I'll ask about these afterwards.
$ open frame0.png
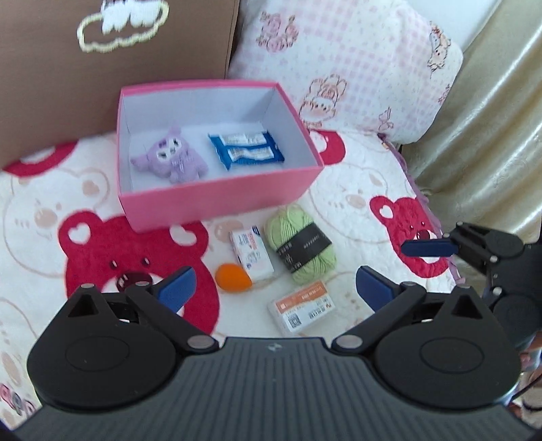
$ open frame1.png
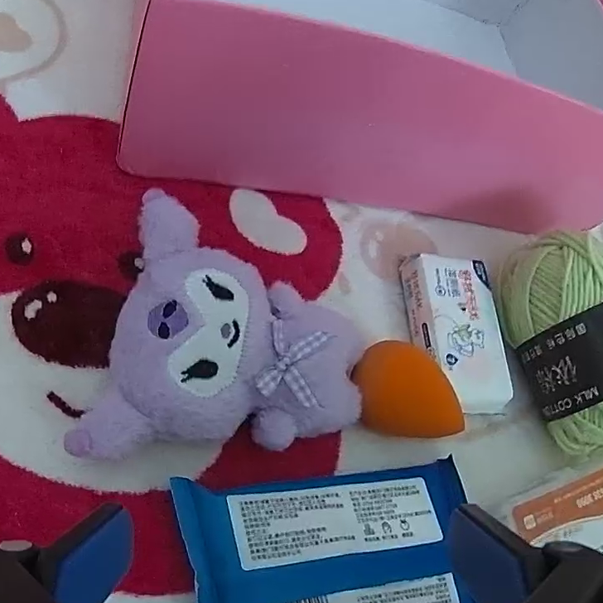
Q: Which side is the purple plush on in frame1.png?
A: left
